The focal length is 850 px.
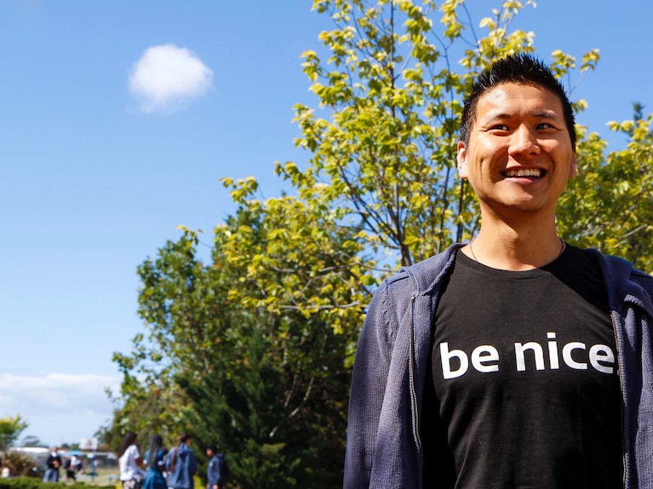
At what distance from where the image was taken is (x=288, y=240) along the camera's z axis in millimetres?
14669

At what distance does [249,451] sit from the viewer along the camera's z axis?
23.5 metres

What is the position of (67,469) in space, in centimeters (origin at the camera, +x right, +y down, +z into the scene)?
(-1259, 1094, 4144)

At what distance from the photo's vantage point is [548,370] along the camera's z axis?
2.09m

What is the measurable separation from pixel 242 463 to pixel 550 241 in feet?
72.7

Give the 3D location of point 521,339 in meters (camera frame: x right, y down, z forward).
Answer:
(0.49, 0.24, 2.14)

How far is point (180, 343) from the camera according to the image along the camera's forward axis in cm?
2632

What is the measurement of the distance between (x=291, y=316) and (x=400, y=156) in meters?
12.4

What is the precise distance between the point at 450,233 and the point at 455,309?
1200 centimetres

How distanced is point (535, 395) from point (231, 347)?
2420cm

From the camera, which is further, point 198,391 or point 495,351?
point 198,391

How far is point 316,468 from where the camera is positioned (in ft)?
87.5

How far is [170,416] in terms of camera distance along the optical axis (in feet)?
88.2

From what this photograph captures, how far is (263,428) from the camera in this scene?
24.2 meters

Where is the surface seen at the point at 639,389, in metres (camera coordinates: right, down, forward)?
(0.77, 0.36, 2.08)

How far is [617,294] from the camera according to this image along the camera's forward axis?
2221 millimetres

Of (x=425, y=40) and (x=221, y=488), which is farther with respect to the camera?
(x=221, y=488)

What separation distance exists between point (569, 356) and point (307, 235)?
12348 millimetres

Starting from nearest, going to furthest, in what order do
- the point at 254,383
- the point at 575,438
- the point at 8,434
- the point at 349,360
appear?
the point at 575,438
the point at 349,360
the point at 254,383
the point at 8,434

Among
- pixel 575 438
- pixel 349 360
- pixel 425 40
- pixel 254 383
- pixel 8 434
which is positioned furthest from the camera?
pixel 8 434

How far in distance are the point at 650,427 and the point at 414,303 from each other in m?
0.66

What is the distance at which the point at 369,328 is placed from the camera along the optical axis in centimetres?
234

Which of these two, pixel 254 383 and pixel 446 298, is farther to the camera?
pixel 254 383
